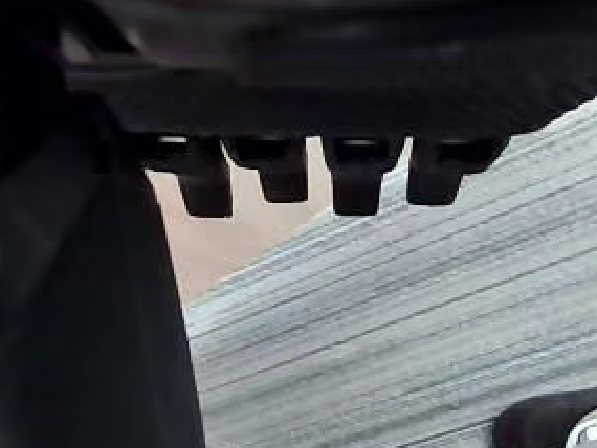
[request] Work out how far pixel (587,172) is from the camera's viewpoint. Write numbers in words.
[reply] fifty-eight centimetres
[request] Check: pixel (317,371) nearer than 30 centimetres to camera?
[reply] no
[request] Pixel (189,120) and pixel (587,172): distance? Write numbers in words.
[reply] fifty-seven centimetres
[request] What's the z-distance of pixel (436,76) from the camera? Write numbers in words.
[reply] seven centimetres
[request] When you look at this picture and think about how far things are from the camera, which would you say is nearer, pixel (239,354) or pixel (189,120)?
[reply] pixel (189,120)
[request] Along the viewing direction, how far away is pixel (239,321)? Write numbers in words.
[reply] sixty-eight centimetres
